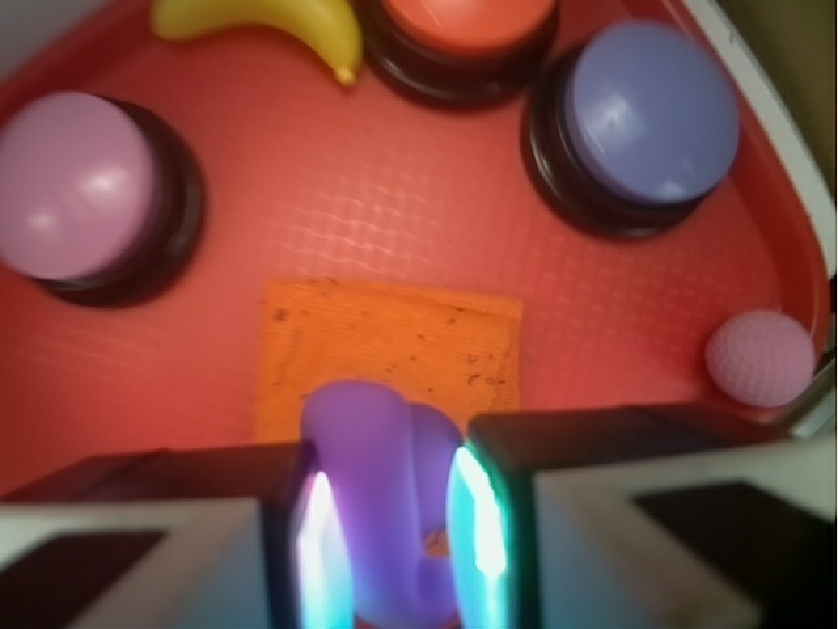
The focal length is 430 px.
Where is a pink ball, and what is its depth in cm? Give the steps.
Location: (761, 354)
Edge pixels: (706, 359), (815, 359)
Size in pixels = 815 − 706 = 109 px
Actual size ≈ 4.0 cm
Depth = focal length × actual size ÷ size in pixels = 430 × 4.0 ÷ 109 = 15.8 cm
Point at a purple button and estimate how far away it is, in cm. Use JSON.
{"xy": [76, 163], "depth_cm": 14.7}
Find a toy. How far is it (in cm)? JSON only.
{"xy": [324, 25], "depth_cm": 16.6}
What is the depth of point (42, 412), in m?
0.175
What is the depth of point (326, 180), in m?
0.180
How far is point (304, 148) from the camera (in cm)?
18.0
